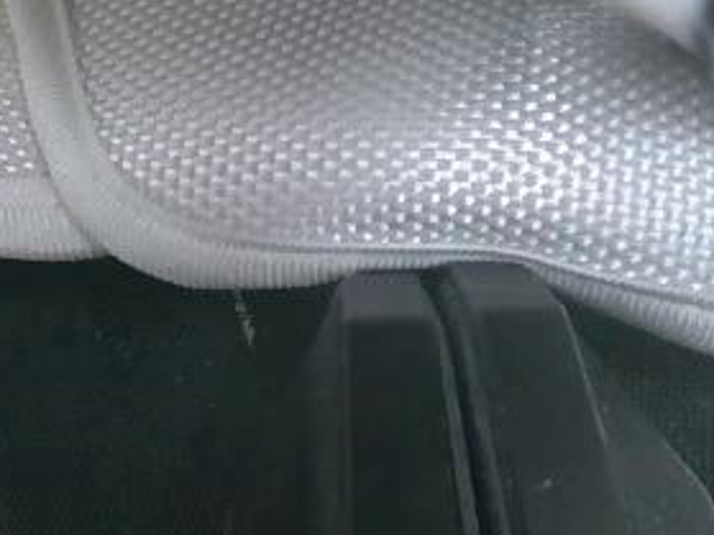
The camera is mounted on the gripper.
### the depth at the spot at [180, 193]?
From the viewpoint of this photo, the spot at [180, 193] is 9.8 cm away.

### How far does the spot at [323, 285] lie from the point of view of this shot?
The depth of the spot at [323, 285] is 9.3 cm.

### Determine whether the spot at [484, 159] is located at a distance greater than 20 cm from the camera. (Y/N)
N

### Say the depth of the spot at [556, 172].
The distance from the camera to the spot at [556, 172] is 9.2 cm.

